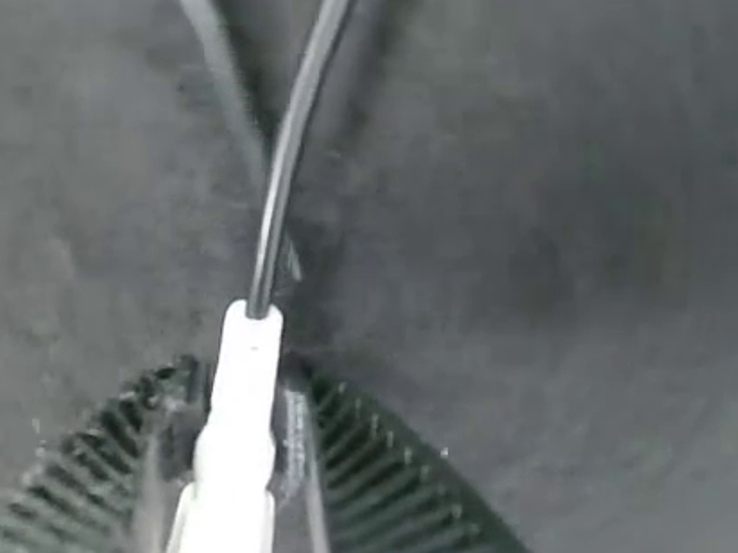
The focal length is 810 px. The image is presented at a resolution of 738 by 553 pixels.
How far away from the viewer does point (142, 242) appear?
0.402ft

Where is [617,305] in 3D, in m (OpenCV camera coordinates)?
(0.039, 0.004, 0.133)

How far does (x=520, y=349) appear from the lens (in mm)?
137

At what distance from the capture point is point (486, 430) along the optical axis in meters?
0.147

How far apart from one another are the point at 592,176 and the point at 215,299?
6.0cm

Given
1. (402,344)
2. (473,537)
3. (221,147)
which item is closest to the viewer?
(473,537)

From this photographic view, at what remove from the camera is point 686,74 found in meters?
0.113

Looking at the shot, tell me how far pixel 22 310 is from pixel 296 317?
0.045 m

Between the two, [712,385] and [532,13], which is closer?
[532,13]

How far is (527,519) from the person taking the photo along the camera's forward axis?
0.526ft

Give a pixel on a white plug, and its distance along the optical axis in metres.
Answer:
(228, 480), 0.118 metres

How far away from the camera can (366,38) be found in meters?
0.107

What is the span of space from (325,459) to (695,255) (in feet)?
0.210

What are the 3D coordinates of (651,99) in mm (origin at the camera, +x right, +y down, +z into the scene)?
(38, -24, 114)

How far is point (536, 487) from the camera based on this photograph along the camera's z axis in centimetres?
15.5

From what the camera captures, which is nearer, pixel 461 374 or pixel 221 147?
pixel 221 147

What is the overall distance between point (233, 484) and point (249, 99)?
5.5 centimetres

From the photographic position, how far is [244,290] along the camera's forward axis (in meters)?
0.128
